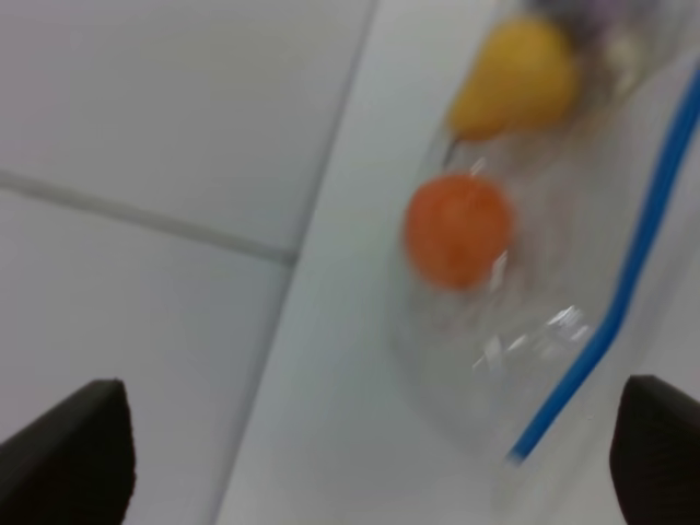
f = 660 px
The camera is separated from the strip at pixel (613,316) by 405 mm.
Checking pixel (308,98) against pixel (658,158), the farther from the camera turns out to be pixel (308,98).
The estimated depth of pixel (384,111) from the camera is 538 mm.
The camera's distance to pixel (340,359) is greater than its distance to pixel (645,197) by 133 mm.
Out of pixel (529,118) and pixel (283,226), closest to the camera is pixel (529,118).
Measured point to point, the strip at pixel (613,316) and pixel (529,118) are 131 mm apart.
